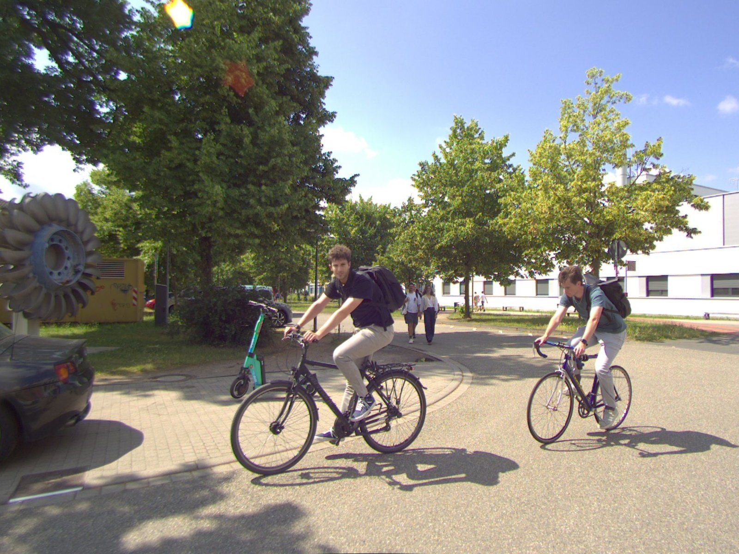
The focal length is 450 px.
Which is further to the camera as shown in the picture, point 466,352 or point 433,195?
point 433,195

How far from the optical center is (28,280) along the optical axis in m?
8.46

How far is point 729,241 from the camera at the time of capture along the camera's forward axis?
28754mm

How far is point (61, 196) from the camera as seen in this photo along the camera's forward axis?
30.4ft

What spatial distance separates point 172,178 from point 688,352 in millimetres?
12826

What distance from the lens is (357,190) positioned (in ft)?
148

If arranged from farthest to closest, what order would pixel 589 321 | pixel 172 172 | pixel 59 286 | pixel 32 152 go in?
pixel 32 152 > pixel 172 172 > pixel 59 286 > pixel 589 321

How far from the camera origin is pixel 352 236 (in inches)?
1299

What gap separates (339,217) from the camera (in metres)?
32.0

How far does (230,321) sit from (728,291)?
31934 millimetres

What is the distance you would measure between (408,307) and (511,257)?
17.9 m

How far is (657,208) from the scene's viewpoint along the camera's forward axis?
16.1 m

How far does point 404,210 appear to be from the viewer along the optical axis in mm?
23550

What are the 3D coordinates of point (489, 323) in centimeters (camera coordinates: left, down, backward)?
(-485, 183, -1837)

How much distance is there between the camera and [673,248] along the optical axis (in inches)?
1251

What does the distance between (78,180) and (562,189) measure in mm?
29371

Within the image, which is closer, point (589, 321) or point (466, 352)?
point (589, 321)

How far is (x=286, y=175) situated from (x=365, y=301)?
7.96 m

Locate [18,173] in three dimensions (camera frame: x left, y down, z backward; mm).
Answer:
(13994, -3954, -18285)

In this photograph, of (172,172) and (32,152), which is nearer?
(172,172)

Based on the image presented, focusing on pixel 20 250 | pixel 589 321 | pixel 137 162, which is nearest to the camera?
pixel 589 321

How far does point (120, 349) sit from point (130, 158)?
169 inches

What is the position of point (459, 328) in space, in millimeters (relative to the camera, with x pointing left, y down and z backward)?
(-3359, 1859, -16821)
